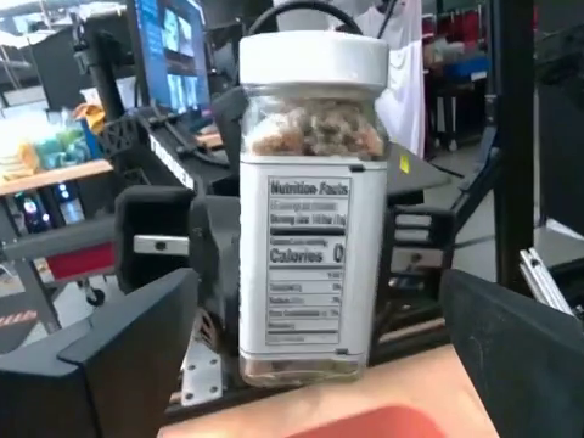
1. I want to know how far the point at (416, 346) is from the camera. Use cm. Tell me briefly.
49.8cm from the camera.
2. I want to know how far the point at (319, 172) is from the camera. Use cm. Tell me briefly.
10.9cm from the camera.
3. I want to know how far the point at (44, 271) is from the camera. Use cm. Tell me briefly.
201.7cm from the camera.
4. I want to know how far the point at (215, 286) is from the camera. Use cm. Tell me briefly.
19.8cm from the camera.
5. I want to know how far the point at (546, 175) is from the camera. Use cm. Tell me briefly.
268.4cm from the camera.
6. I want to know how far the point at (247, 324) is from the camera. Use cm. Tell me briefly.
12.4cm from the camera.
